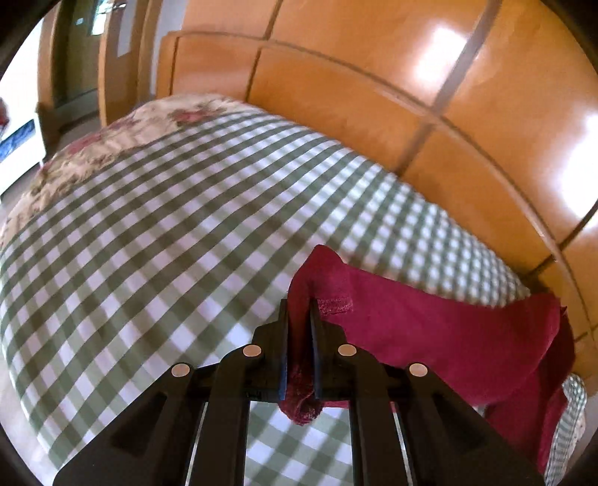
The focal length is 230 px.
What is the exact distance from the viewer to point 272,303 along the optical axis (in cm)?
18.3

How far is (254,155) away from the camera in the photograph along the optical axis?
286 mm

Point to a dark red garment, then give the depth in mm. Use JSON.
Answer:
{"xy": [441, 337], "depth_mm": 193}

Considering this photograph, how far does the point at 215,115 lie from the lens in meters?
0.330

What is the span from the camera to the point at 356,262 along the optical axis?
0.232 metres

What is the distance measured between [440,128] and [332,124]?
0.185 meters

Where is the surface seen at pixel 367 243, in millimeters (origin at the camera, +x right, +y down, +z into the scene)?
(79, -10, 250)

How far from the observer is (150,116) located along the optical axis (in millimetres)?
286

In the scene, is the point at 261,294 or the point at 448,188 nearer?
the point at 261,294

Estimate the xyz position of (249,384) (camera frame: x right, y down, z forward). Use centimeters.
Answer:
(-1.5, 4.3, 6.5)

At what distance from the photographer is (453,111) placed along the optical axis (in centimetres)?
23.7

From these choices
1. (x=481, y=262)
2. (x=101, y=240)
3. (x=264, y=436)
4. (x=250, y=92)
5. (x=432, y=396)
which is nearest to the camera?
(x=432, y=396)

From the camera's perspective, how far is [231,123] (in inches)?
12.77

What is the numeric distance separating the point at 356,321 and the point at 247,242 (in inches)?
4.66

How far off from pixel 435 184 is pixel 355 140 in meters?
0.157

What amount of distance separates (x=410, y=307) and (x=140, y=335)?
0.776 ft

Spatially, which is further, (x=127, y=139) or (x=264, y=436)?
(x=127, y=139)

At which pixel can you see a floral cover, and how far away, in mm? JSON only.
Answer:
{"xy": [123, 141], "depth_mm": 236}

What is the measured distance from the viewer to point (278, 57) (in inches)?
12.09
